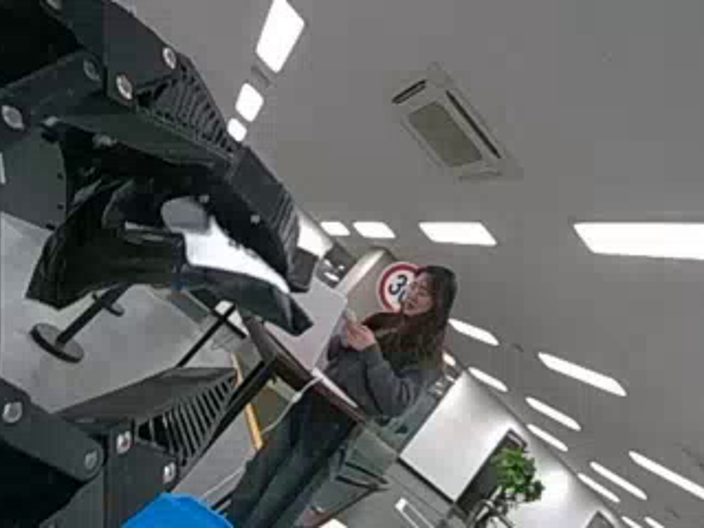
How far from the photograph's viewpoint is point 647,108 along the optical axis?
2.092 meters

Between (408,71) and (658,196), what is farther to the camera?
(408,71)

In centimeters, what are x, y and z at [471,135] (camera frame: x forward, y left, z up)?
(319.3, -82.1, 88.0)

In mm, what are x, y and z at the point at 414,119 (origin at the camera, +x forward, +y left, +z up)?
(3497, -468, 1066)

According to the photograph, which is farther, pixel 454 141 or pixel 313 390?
pixel 454 141

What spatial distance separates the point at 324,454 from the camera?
155.1 centimetres

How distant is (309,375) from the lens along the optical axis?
4.699 feet

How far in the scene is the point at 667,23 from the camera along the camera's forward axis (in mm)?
1755

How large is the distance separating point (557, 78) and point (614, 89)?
299mm

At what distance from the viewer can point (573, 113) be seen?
2440 mm

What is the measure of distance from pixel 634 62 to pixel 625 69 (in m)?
0.054

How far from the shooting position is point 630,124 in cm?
223.4

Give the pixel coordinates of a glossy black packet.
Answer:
[124,258]

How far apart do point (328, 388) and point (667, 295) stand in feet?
8.716

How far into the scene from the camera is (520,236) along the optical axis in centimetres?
376.1

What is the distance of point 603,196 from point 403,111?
1579 mm

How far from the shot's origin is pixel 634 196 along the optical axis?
8.418 ft

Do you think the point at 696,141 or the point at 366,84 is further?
the point at 366,84
